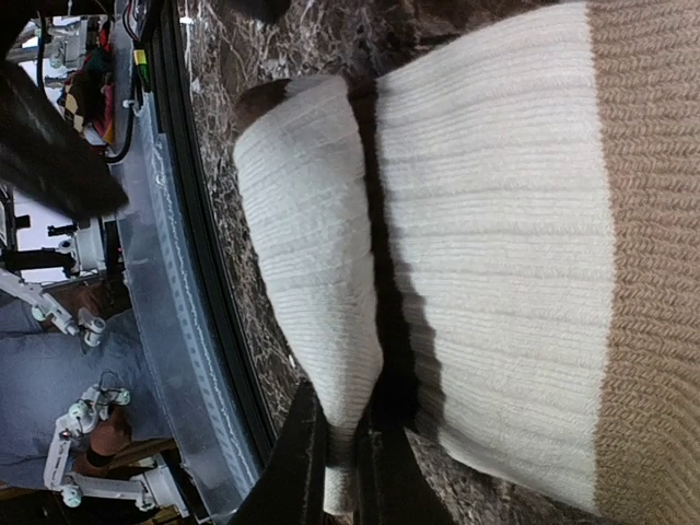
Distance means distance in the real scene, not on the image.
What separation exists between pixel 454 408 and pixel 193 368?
0.831ft

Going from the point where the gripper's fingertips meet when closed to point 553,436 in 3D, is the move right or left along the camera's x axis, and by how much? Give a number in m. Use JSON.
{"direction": "right", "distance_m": 0.036}

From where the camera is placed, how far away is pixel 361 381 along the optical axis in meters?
0.071

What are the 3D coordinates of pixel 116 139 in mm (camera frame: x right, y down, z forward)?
(-320, -178, 454)

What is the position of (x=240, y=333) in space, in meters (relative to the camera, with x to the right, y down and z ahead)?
(-0.050, 0.035, 0.182)

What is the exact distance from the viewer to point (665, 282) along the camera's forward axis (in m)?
0.038

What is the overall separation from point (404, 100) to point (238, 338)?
0.491ft

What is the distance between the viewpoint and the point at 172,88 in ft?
0.677

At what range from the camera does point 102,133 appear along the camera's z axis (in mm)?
473

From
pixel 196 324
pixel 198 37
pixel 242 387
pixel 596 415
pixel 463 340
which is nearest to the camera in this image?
pixel 596 415

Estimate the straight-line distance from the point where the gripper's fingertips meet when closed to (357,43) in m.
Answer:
0.085

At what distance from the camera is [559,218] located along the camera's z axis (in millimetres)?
50

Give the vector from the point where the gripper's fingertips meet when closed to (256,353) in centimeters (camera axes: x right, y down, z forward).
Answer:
(-4.0, 1.2, 8.9)

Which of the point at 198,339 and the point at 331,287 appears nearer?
the point at 331,287

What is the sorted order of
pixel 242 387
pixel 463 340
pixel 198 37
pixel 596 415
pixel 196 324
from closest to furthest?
1. pixel 596 415
2. pixel 463 340
3. pixel 198 37
4. pixel 242 387
5. pixel 196 324

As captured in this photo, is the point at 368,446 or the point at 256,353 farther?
the point at 256,353

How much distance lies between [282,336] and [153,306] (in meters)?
0.301

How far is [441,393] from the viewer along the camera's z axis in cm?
7.4

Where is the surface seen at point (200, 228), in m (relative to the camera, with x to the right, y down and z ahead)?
(-0.077, -0.020, 0.199)

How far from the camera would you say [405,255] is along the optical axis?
75 mm

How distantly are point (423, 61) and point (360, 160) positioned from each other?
24 mm

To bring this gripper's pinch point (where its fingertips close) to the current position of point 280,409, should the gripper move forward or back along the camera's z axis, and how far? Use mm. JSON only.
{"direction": "forward", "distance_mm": 83}

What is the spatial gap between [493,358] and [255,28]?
13.1cm

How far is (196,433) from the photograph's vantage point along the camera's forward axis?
0.356m

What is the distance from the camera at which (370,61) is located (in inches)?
3.16

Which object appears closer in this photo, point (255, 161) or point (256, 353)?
point (255, 161)

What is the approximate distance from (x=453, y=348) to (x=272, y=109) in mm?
58
